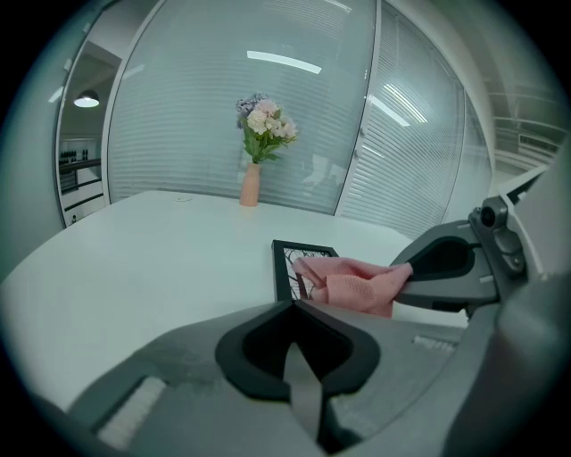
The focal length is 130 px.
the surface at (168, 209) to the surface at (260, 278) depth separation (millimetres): 104
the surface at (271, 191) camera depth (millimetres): 496
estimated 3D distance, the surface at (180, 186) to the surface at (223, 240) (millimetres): 416
